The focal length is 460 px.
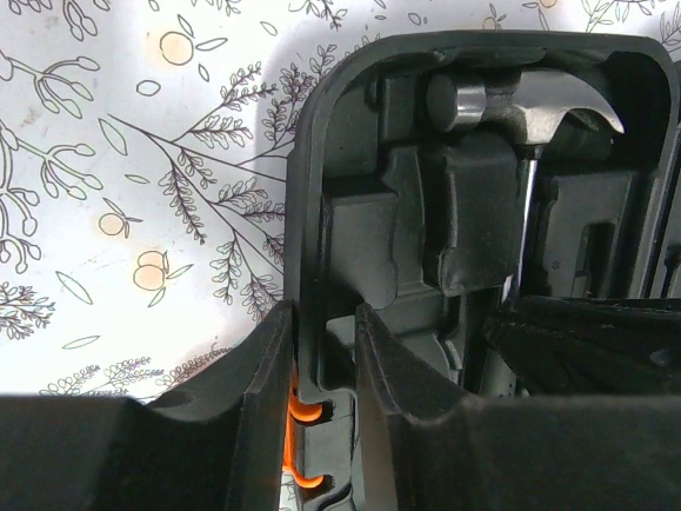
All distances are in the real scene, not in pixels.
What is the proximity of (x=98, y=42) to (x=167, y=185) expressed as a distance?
0.042 meters

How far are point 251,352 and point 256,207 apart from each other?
0.063 metres

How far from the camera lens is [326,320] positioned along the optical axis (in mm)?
142

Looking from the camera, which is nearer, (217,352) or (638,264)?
(217,352)

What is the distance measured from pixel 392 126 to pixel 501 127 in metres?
0.036

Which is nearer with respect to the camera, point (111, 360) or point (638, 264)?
point (111, 360)

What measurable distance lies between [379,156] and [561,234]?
0.076 meters

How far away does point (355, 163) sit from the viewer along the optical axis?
5.83 inches

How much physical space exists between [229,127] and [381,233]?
0.057 meters

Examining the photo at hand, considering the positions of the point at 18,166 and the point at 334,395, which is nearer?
the point at 18,166

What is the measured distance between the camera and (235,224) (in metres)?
0.150

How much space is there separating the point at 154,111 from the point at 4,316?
0.075 m

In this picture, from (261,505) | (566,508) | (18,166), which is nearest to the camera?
(566,508)

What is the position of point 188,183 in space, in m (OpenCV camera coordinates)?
(-0.047, -0.022, 0.140)

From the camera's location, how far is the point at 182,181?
0.140 metres

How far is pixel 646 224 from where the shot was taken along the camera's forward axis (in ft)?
0.585

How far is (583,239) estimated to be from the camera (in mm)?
179

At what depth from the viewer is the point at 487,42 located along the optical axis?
131 millimetres

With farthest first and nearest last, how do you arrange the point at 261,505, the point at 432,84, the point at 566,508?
1. the point at 432,84
2. the point at 261,505
3. the point at 566,508

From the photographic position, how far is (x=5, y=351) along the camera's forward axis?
0.135 m

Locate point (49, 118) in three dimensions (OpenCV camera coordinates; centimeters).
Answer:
(-7.9, -3.7, 12.1)

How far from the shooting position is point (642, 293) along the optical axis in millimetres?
193

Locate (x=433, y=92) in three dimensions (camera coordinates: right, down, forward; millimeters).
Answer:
(30, -52, 146)
